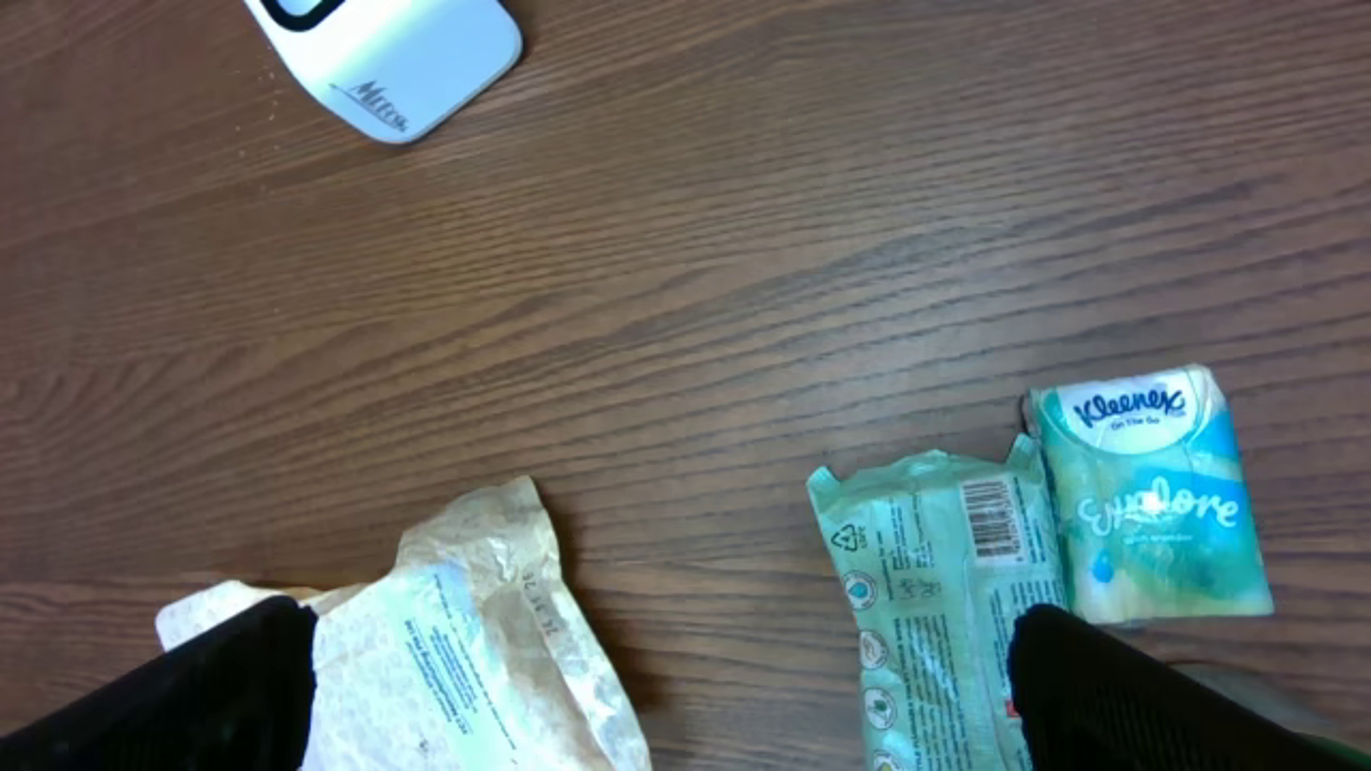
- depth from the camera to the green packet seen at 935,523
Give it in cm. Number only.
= 23.2
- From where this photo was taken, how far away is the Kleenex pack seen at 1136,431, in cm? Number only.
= 20.9
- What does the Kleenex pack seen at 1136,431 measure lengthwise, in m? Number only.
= 0.071
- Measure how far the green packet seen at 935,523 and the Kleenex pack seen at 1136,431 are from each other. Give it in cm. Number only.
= 6.6
